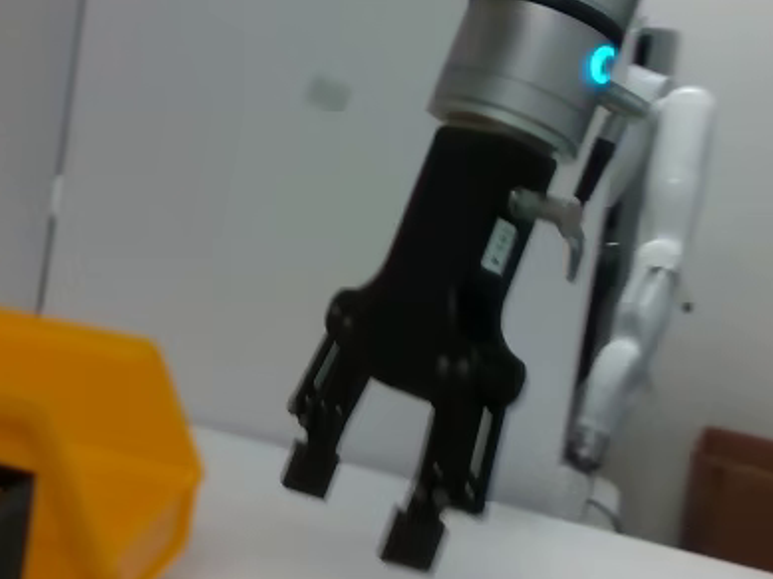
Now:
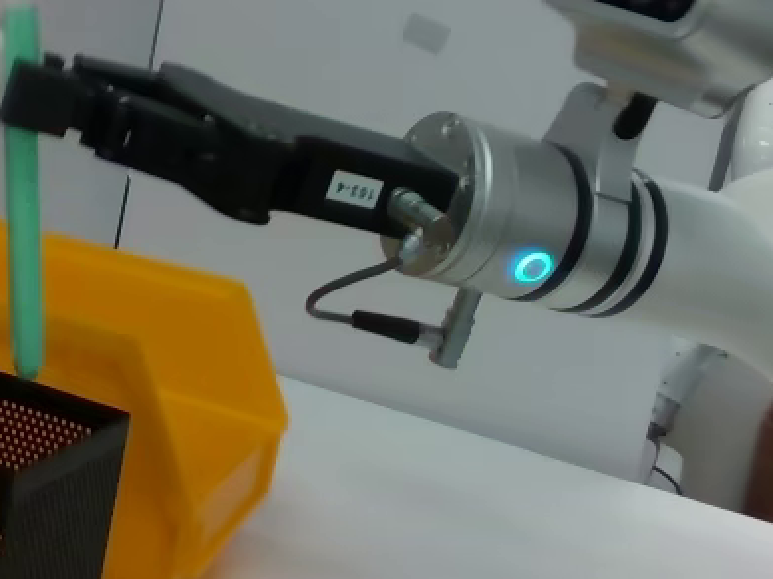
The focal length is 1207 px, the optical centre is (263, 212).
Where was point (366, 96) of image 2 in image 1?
[276, 153]
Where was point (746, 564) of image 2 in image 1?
out of view
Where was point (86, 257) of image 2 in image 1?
[1, 323]
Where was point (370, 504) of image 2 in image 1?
[288, 549]
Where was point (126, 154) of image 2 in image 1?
moved
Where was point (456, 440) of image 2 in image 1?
[374, 483]
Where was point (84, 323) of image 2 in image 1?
out of view
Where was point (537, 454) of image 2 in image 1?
hidden
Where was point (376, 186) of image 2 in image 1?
moved
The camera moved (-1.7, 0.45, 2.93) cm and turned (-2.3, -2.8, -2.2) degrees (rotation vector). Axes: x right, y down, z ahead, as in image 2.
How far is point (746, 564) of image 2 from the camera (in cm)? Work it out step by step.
Same point in image 1: out of view, so can't triangulate
Depth ≈ 68.1 cm
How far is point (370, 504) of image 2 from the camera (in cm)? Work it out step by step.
Same point in image 1: (288, 549)
Lens distortion: small
With the camera's turn undone = (288, 549) rotated by (2.3, 2.8, 2.2) degrees = (335, 500)
Parallax in x = 335 - 370 = -35 px
Pixels from centre = 335 - 263 = 72 px
Depth = (focal length * move right - pixels from centre * move ahead) / parallax = (1207 * (-1.7) - 72 * 2.93) / (-35) = (-2051.9 - 210.96) / (-35) = -2262.86 / (-35) = 64.7 cm
